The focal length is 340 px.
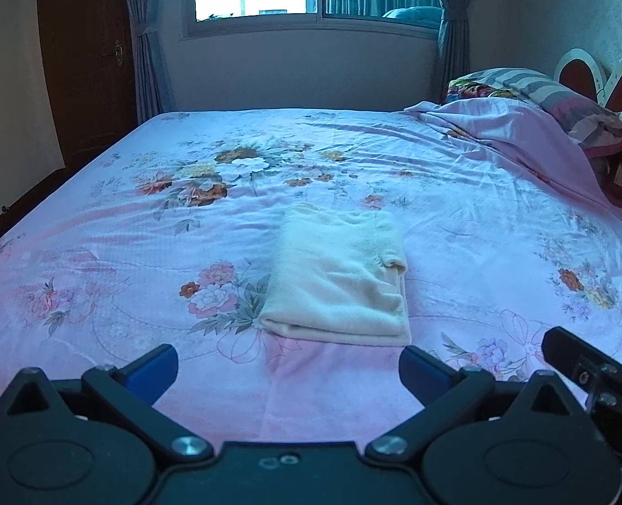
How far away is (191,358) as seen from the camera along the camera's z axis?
369 mm

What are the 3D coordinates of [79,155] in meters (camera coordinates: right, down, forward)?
(-1.851, -0.815, 2.200)

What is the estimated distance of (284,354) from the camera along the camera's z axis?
383 mm

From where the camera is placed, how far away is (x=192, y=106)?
79.90 inches

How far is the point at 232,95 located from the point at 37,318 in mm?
1955

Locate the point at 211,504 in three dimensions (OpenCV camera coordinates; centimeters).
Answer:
(-1.6, 4.1, 4.3)

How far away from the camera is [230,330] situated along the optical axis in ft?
1.340

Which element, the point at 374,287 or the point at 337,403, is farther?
the point at 374,287

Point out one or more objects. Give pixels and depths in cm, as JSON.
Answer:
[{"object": "cream garment", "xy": [338, 273], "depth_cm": 46.0}, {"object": "pink floral bed sheet", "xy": [116, 250], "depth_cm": 55.2}, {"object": "dark wardrobe", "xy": [85, 59], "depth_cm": 177.6}]

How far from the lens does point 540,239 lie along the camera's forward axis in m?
0.606

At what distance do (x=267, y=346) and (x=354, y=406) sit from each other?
0.126m

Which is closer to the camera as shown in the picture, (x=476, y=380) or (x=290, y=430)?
(x=476, y=380)

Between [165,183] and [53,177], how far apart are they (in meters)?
2.288

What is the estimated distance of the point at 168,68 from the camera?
1.882 meters

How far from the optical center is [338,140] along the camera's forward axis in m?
1.013

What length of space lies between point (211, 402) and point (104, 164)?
0.914 m

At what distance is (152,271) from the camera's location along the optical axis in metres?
0.504

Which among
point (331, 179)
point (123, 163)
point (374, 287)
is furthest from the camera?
point (123, 163)
